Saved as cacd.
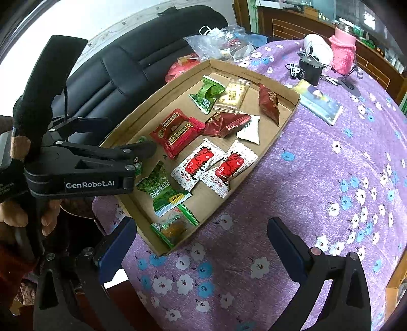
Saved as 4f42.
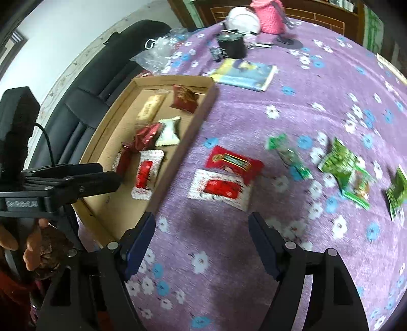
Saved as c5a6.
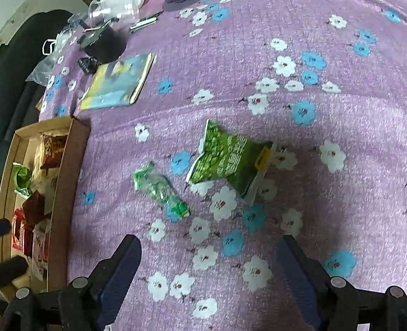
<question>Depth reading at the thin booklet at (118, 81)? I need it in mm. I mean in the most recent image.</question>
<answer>274 mm.</answer>
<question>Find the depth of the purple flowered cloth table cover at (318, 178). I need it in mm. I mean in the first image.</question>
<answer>176 mm.</answer>
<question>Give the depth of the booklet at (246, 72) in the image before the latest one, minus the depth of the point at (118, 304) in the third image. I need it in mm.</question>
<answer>166 mm.</answer>
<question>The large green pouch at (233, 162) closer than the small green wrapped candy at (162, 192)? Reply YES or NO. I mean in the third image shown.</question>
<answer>YES.</answer>
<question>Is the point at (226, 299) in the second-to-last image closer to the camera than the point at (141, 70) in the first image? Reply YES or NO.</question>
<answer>YES.</answer>
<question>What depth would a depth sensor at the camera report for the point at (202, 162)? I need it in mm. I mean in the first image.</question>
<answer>202 mm.</answer>
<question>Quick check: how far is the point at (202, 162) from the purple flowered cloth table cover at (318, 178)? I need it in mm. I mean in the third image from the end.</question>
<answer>167 mm.</answer>
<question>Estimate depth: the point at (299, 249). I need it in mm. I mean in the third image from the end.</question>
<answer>63 mm.</answer>
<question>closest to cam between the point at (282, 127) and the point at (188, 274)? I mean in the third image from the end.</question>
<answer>The point at (188, 274).</answer>
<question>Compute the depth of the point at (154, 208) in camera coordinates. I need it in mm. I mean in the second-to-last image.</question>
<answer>194 mm.</answer>
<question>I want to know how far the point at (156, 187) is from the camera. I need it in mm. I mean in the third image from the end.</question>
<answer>185 mm.</answer>
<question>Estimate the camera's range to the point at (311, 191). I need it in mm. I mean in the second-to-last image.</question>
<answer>145 mm.</answer>
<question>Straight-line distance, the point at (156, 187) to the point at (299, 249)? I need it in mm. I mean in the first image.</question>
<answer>162 mm.</answer>
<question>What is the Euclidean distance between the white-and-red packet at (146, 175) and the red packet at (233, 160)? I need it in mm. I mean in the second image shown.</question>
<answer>117 mm.</answer>
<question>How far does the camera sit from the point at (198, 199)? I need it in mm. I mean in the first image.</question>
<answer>200 mm.</answer>
